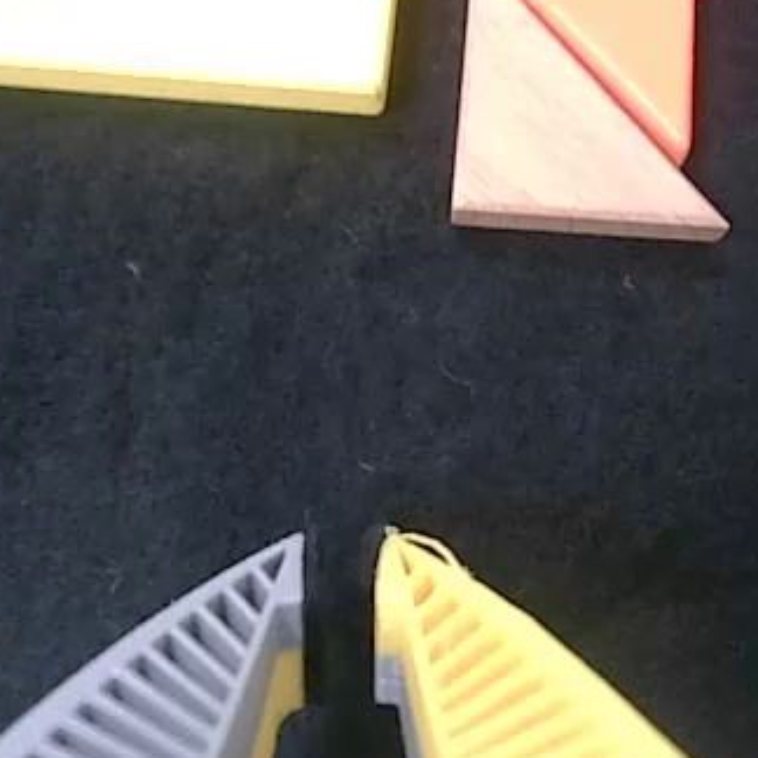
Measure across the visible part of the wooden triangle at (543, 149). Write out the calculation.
Actual span ≈ 2.5 cm
Edge pixels: (463, 225), (604, 92)
Span in pixels = √((604 - 463)² + (225 - 92)²) = 194 px
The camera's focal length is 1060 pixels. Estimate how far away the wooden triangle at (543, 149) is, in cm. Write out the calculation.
Depth = focal length × actual span / span in pixels = 1060 × 2.5 / 194 = 13.7 cm
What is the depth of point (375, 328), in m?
0.14
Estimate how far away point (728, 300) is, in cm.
13.4
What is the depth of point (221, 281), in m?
0.14
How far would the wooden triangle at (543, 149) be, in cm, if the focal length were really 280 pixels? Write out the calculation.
Depth = focal length × actual span / span in pixels = 280 × 2.5 / 194 = 3.6 cm
